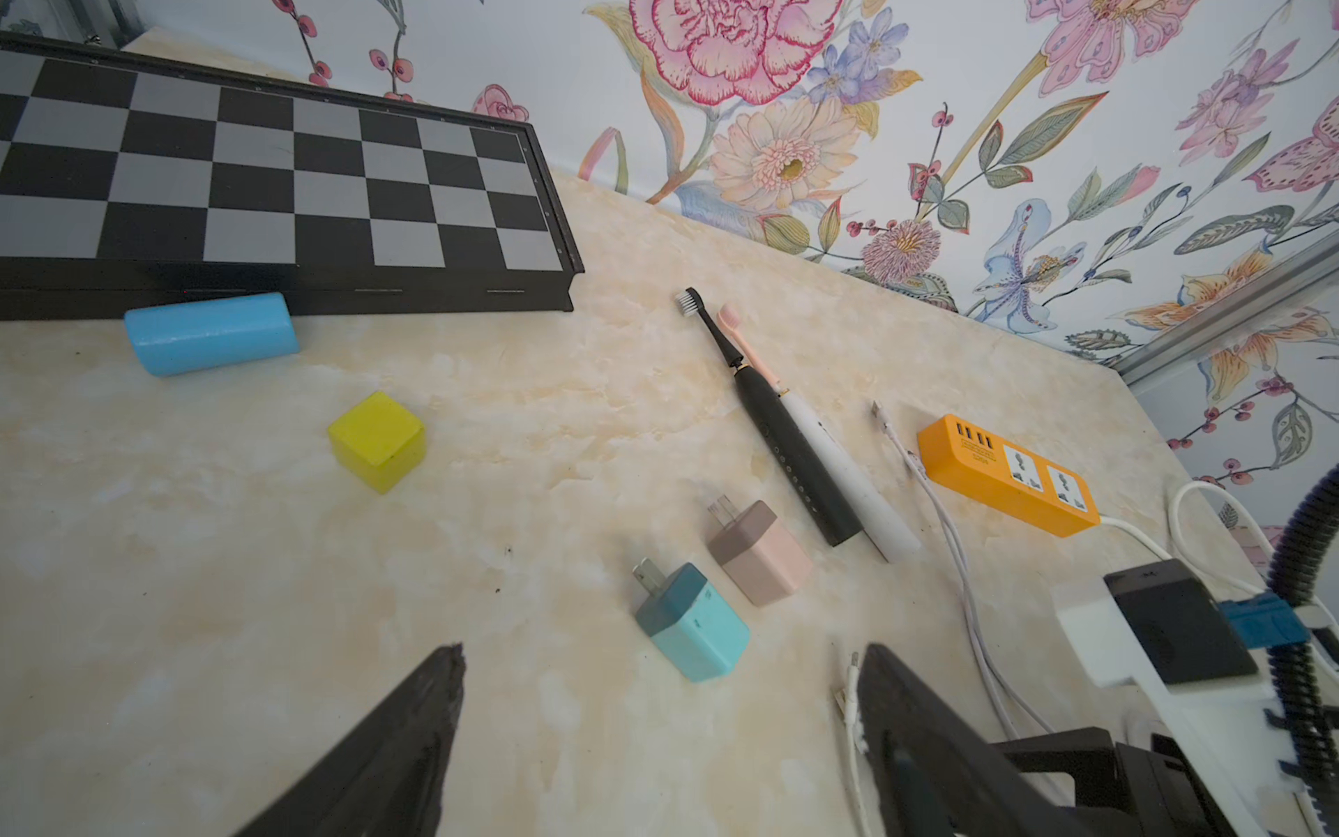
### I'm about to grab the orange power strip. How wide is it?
Close to 57 mm.

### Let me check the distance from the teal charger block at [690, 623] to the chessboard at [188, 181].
They're about 329 mm apart.

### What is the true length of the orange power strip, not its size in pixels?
Somewhere around 166 mm.

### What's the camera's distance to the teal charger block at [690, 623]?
Somewhere near 215 mm.

